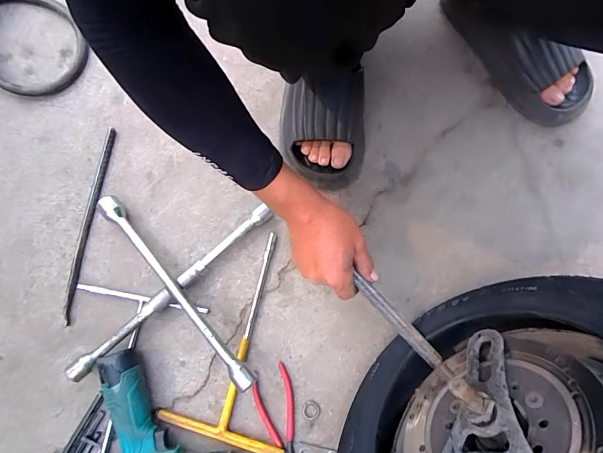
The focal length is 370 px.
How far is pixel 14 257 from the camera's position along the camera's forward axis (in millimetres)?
558

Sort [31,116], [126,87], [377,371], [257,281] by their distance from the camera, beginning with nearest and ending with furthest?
[126,87] → [377,371] → [257,281] → [31,116]

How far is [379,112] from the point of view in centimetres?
59.2

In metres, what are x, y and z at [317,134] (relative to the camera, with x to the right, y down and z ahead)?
(0.022, -0.130, 0.530)

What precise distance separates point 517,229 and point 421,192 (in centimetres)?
14.6

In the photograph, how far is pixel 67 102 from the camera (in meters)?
0.614

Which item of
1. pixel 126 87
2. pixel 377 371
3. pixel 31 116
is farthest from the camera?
pixel 31 116

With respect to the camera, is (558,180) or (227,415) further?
(558,180)

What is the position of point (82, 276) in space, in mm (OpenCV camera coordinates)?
(-318, 73, 544)

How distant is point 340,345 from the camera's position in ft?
1.725

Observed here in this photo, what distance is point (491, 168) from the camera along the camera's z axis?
0.558 metres

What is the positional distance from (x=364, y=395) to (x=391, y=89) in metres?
0.454

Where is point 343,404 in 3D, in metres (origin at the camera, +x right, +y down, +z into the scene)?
(0.058, 0.243, 0.511)

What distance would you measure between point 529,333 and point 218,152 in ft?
1.242

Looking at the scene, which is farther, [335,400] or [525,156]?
[525,156]

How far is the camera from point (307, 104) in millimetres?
534

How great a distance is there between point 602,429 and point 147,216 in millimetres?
564

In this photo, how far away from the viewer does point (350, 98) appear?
0.525 meters

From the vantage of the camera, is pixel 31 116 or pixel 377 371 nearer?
pixel 377 371

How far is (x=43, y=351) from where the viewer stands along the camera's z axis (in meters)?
0.526

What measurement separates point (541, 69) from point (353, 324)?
0.454 m

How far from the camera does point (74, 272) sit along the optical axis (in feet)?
1.777

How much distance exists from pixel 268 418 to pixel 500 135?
529 millimetres
